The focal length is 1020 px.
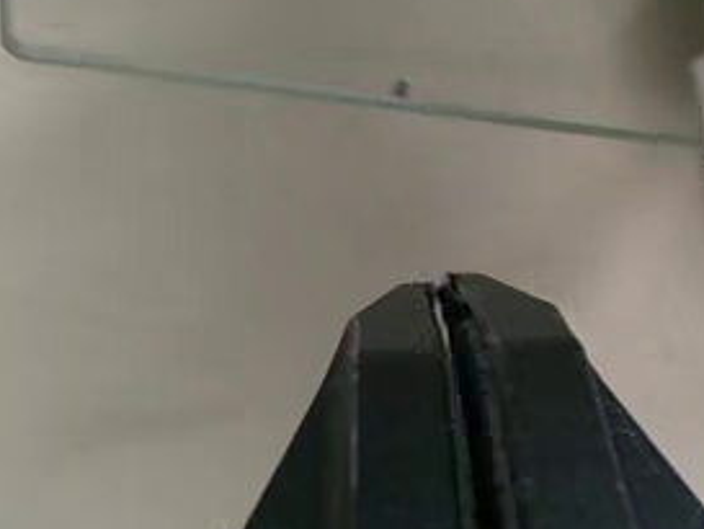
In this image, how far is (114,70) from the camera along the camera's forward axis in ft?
0.515

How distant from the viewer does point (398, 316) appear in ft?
0.277

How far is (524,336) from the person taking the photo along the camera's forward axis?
0.255ft

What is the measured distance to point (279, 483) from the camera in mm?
70

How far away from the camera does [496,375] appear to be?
0.241 ft

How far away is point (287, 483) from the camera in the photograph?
69mm

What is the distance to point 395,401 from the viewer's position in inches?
2.86
